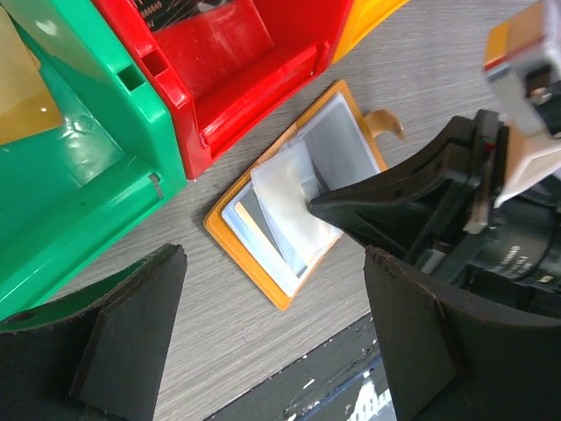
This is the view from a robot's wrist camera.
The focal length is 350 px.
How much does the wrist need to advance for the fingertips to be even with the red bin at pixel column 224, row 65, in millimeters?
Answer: 124 millimeters
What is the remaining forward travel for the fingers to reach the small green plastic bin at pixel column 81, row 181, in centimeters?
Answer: 4.6 centimeters
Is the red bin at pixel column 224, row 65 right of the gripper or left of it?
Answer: left
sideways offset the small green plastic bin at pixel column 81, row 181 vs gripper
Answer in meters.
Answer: left by 0.101 meters
